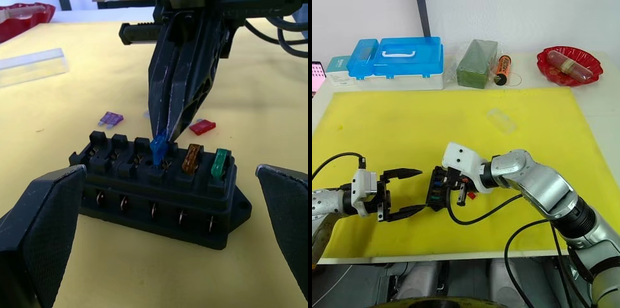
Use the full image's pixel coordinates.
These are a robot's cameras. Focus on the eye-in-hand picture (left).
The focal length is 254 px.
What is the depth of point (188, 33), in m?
0.145
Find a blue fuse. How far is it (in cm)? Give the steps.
Location: (158, 147)
Endpoints: (159, 133), (159, 165)
Size in the image = 165 − 133 = 32 px
Actual size ≈ 1.7 cm
Distance from the camera = focal length × actual size / size in the image = 254 × 1.7 / 32 = 13.5 cm
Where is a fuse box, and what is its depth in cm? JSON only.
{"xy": [161, 192], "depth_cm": 13.1}
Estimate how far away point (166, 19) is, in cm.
15.3
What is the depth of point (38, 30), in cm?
59.0
